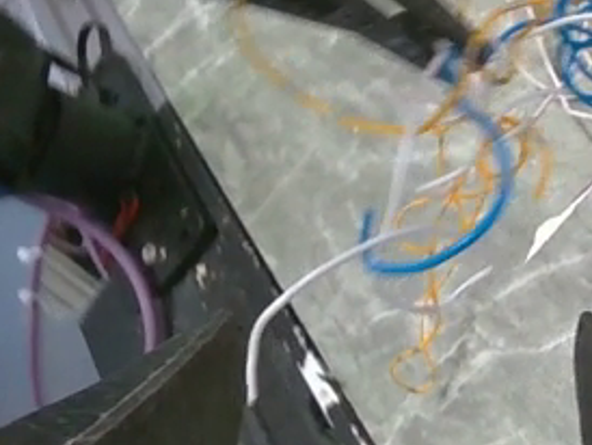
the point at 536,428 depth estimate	0.301 m.
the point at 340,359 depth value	0.383 m.
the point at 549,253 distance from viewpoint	0.318 m.
